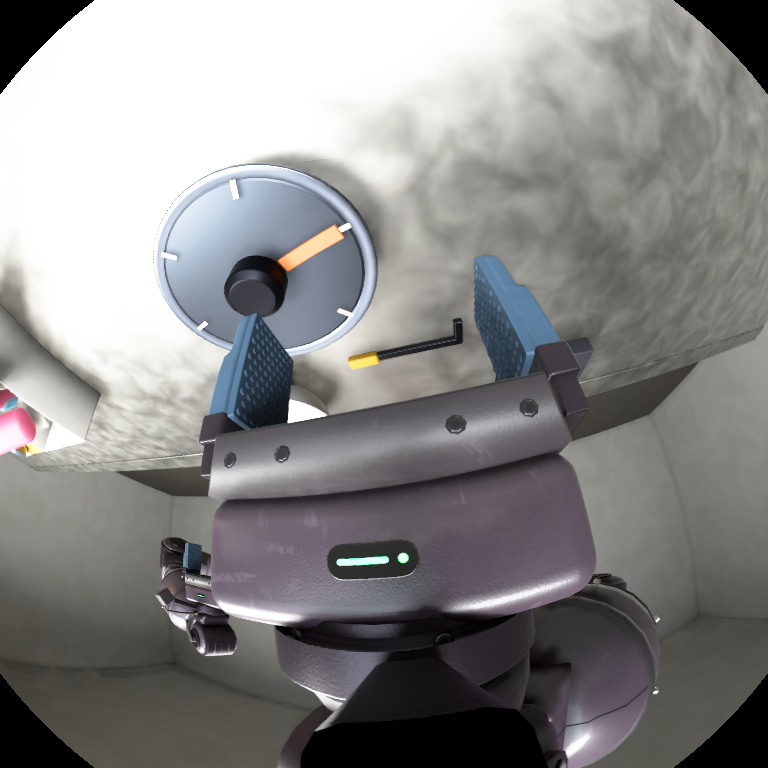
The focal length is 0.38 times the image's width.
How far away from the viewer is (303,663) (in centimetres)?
3.6

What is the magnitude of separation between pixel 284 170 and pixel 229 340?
171 mm

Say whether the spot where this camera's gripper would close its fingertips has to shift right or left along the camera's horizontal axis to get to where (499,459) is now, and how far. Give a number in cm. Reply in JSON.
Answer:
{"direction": "right", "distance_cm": 3.0}

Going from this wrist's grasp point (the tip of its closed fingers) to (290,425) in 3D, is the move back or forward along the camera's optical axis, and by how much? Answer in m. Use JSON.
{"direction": "back", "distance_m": 0.054}

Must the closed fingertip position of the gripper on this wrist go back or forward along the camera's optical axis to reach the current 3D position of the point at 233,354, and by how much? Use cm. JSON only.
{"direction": "back", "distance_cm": 2.2}

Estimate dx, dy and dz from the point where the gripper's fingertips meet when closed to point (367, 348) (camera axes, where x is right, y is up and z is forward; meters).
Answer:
(-0.013, 0.008, 0.195)

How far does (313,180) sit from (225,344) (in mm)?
178

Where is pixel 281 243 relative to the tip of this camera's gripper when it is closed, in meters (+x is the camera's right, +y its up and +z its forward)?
(-0.066, 0.067, 0.052)

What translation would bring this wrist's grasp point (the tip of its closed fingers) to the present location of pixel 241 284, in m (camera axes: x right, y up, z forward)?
(-0.093, 0.037, 0.050)

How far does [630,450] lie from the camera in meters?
2.847

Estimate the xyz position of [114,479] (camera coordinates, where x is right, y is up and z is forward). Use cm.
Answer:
(-414.3, -146.8, 290.8)

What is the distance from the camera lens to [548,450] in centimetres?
5.6

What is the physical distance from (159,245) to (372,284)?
0.173m

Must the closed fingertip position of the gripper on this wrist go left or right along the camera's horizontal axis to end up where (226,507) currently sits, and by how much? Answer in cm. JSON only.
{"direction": "left", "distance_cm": 3.6}

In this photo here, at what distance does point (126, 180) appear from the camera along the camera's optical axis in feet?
0.387

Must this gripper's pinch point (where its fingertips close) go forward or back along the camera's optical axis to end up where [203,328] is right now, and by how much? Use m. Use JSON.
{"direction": "forward", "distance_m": 0.106}

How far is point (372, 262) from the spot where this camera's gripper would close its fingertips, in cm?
9.3

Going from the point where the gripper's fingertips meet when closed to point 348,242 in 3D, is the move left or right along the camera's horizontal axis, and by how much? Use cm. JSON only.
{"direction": "left", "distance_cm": 1.9}

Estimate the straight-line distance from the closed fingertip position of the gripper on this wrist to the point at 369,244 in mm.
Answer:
89

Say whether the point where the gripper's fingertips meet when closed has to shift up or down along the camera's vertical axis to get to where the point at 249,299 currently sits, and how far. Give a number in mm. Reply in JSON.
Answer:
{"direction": "up", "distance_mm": 29}
